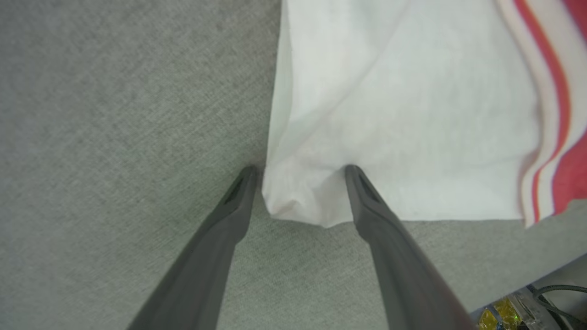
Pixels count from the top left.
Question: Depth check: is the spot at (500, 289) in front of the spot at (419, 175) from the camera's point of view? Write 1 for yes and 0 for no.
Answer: 0

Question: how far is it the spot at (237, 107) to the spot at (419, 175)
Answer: 3.4 inches.

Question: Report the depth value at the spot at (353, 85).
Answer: 3.3 inches.

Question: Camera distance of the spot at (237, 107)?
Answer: 3.3 inches.

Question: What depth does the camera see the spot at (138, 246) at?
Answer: 4.0 inches.

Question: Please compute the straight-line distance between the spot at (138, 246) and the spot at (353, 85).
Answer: 4.7 inches.

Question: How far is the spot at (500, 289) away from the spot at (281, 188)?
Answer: 6.1 inches.

